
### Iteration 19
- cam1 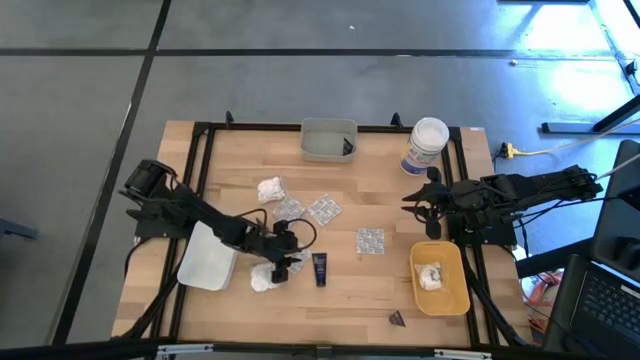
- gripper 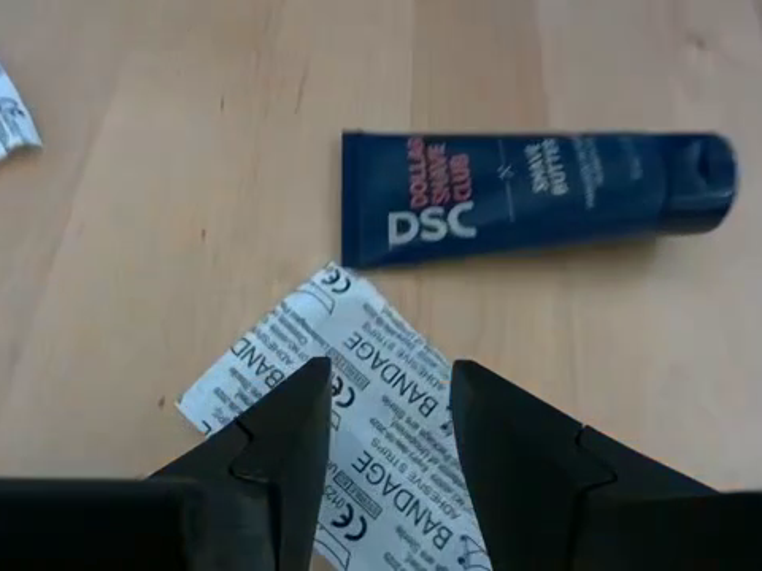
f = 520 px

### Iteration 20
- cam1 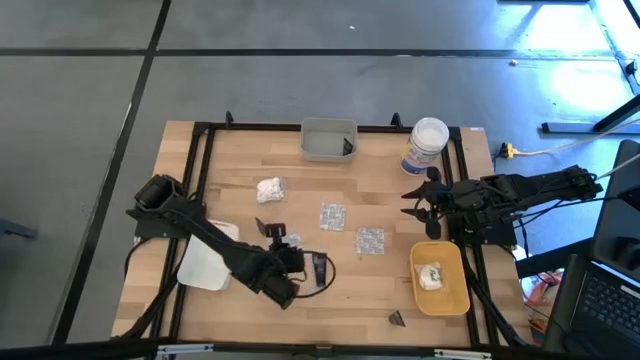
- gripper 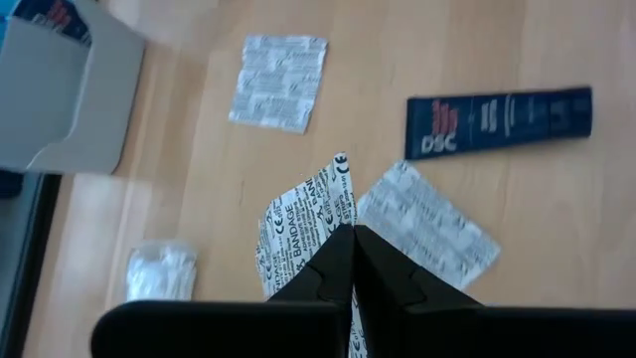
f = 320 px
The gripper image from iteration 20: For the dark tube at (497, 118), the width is 1.3 in.
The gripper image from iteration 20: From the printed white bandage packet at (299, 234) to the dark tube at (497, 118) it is 5.5 in.
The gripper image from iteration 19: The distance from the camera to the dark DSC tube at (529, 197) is 5.3 in.
